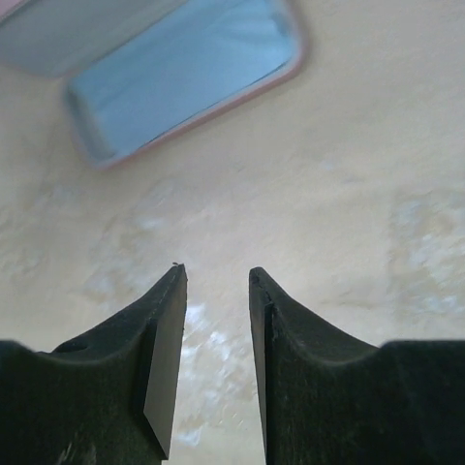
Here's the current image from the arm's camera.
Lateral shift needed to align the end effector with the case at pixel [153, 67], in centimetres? Left 4.5 cm.
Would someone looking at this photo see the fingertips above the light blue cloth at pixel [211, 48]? No.
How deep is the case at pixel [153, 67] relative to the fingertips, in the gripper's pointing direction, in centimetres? 16.8 cm.
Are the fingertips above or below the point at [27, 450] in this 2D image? Above.
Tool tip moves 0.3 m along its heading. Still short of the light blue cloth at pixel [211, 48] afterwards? No.
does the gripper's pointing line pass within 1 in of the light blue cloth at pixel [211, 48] Yes.
